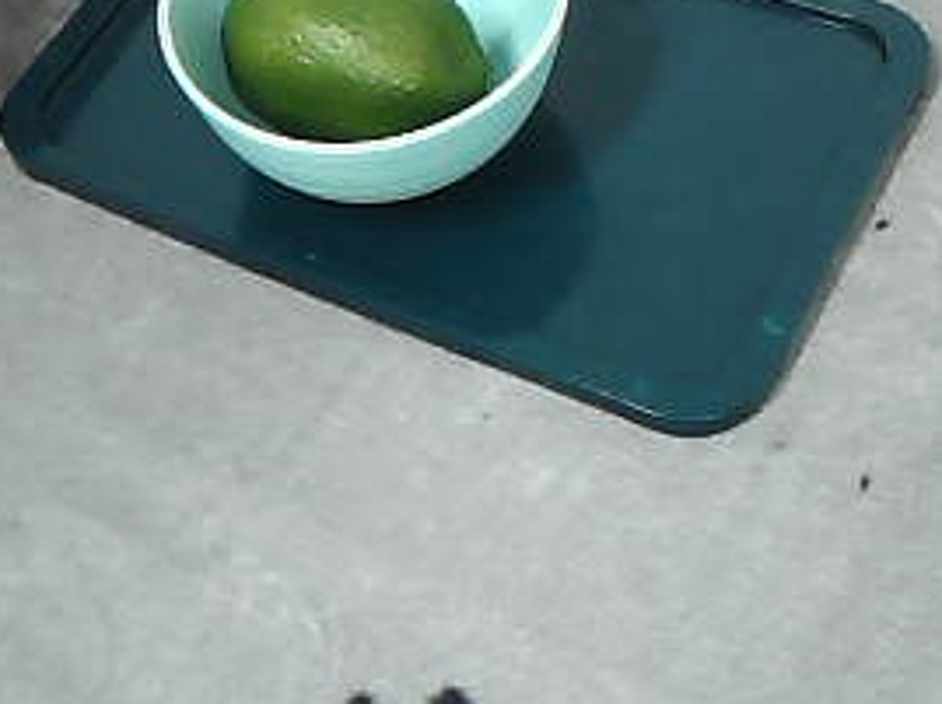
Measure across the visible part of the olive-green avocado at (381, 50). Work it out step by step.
Actual size ~ 7.5 cm
Edges: (225, 50), (481, 50)
Size in pixels = 481 - 225 = 256 px
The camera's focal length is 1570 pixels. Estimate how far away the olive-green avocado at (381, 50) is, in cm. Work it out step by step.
Distance = focal length * actual size / size in pixels = 1570 * 7.5 / 256 = 46.0 cm
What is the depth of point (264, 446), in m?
0.445
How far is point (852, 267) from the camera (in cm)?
44.9
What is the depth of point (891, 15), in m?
0.481
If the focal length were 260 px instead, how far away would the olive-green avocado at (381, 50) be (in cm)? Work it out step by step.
Distance = focal length * actual size / size in pixels = 260 * 7.5 / 256 = 7.6 cm
